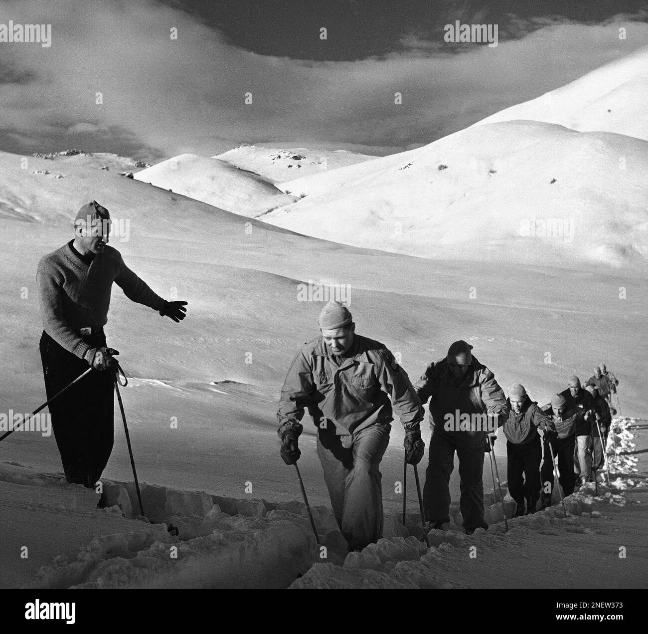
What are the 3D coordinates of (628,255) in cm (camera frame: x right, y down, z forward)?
(2079, -418, 5600)

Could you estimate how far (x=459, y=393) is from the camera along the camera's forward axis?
7.11m

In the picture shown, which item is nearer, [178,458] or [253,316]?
[178,458]

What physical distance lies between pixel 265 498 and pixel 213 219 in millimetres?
43092

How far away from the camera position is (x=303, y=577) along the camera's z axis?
14.5ft

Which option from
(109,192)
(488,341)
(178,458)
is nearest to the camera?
(178,458)

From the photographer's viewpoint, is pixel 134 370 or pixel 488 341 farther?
pixel 488 341

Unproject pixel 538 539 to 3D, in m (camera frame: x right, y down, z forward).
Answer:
(1.72, 1.78, 6.56)

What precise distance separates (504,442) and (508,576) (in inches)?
430

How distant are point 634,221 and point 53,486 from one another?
196ft

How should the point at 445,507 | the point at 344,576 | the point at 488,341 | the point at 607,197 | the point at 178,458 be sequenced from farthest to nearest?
the point at 607,197 > the point at 488,341 > the point at 178,458 > the point at 445,507 > the point at 344,576

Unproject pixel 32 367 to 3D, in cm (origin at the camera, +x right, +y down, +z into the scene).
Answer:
(-588, 103, 1656)

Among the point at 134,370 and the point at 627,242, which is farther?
the point at 627,242

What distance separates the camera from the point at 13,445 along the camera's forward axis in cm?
838

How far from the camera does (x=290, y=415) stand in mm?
5395

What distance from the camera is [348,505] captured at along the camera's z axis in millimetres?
5352

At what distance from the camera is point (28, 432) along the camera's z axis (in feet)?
30.6

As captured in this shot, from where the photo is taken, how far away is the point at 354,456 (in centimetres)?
546

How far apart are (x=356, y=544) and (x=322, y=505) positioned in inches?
87.4

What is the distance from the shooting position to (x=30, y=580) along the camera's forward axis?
12.8 ft

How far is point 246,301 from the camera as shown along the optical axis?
86.6 ft

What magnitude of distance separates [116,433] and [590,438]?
638 cm

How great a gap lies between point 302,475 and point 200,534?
3.87 metres
